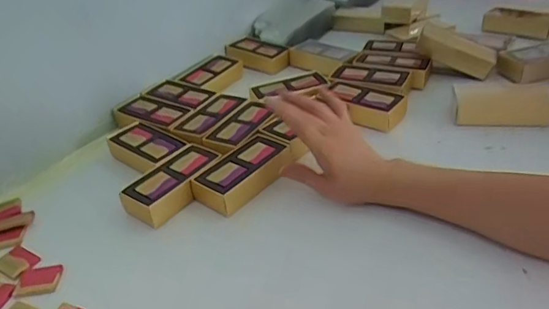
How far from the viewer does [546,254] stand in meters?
0.400

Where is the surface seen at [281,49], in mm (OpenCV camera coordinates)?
(12, -183, 788)

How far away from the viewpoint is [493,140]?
56.4cm

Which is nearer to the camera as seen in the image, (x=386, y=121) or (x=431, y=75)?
(x=386, y=121)

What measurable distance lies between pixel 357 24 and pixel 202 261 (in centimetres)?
63.6

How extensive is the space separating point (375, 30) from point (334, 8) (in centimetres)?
9.1

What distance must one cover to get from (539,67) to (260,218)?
507 mm

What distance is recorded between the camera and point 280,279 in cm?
46.7

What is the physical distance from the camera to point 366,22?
2.961 feet

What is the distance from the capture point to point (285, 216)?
0.483 m

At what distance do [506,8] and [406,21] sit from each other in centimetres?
20.1

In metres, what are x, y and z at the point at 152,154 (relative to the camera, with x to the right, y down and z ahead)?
(-0.153, 0.000, 0.563)

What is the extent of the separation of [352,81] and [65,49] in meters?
0.476

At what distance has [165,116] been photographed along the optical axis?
632 millimetres

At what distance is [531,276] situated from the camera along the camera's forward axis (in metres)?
0.401

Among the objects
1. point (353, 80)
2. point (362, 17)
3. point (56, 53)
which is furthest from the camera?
point (362, 17)

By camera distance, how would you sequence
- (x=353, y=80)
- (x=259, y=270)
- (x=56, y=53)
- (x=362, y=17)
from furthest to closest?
(x=362, y=17), (x=56, y=53), (x=353, y=80), (x=259, y=270)

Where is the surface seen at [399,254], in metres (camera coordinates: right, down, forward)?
(0.126, 0.101, 0.452)

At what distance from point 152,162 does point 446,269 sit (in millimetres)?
350

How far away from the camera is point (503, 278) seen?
0.410 metres

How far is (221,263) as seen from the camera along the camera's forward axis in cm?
47.0

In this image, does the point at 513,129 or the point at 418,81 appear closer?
the point at 513,129
